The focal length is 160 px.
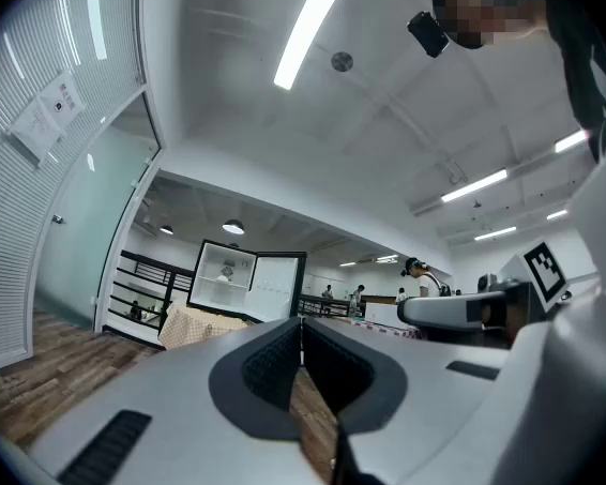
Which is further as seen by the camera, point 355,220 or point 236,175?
point 355,220

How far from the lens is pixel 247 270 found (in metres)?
1.28

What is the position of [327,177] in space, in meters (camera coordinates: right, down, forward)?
(0.456, -1.221, 2.887)

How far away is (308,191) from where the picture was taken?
2.62m

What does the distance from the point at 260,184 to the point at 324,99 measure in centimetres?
167.3

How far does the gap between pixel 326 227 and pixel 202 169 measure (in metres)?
2.08

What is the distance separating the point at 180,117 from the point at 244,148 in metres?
1.07

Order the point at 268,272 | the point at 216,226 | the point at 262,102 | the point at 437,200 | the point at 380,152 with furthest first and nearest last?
the point at 216,226
the point at 437,200
the point at 380,152
the point at 262,102
the point at 268,272

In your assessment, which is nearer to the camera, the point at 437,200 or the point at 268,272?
the point at 268,272

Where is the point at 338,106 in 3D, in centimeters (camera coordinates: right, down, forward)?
(58.0, -211.7, 205.7)

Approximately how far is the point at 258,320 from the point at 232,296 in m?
0.46

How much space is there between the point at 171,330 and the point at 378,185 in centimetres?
412.0

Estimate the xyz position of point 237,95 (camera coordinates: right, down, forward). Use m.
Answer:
(-1.023, -2.346, 1.922)

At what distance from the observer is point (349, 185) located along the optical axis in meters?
3.10

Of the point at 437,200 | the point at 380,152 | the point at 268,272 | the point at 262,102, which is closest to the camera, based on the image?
the point at 268,272

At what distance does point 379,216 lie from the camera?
3282 millimetres

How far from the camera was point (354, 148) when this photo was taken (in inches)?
106.53

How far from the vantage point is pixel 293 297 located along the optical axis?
2.666 feet

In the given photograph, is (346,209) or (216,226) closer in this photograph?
(346,209)

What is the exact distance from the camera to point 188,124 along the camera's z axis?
5.925 ft

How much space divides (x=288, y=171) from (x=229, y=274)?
198.9cm

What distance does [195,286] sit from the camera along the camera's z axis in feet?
3.09

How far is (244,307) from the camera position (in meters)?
1.00
